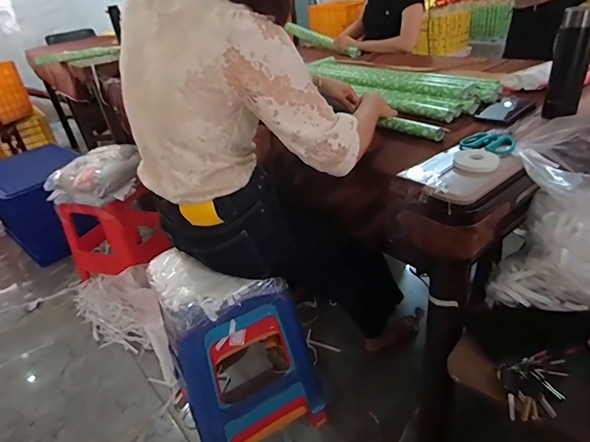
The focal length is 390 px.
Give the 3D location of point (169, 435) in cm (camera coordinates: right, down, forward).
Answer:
(-36.4, 62.1, 113.9)

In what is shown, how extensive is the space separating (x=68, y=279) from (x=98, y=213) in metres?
0.56

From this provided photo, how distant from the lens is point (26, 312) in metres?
1.61

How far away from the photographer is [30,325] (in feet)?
5.14

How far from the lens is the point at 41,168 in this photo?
2.01 metres

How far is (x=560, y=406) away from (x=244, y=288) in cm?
57.6

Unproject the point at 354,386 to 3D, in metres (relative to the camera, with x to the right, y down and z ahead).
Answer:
(0.179, 0.498, 1.182)

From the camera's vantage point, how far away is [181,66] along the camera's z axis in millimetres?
612

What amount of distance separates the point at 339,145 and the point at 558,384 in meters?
0.50

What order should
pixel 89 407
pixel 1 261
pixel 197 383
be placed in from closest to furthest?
pixel 197 383 < pixel 89 407 < pixel 1 261

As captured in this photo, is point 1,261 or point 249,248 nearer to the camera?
point 249,248

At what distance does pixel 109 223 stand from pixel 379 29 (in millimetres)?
1398

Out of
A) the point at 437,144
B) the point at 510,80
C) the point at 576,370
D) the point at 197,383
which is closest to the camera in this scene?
the point at 576,370

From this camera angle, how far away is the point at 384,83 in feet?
3.56

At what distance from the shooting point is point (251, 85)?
62.3 centimetres

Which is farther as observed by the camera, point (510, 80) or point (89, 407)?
point (89, 407)

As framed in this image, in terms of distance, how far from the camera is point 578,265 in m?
0.63

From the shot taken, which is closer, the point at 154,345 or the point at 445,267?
the point at 445,267

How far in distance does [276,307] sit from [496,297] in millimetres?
451

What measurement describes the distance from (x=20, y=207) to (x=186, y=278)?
151.5 centimetres

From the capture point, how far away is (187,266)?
35.10 inches

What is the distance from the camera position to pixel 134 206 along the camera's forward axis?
5.920 feet

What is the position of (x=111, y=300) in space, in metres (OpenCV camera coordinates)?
(-0.728, 0.314, 1.563)
